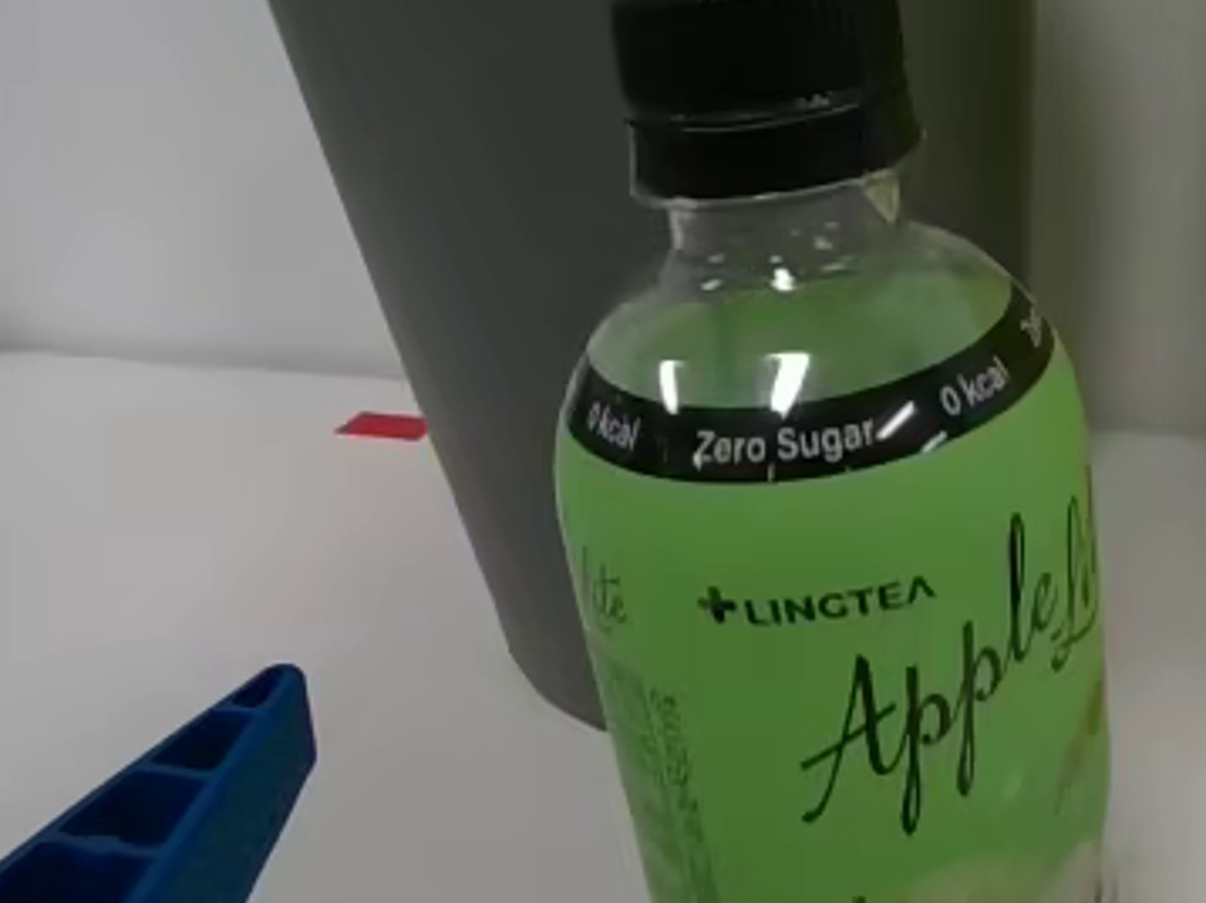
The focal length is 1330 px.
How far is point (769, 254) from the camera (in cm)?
13.4
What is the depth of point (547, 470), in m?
0.314
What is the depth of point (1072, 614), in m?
0.145
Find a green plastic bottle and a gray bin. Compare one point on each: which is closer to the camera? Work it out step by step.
Green plastic bottle: at (830, 540), depth: about 12.9 cm
Gray bin: at (449, 38), depth: about 26.3 cm
Depths: 12.9 < 26.3
Answer: green plastic bottle
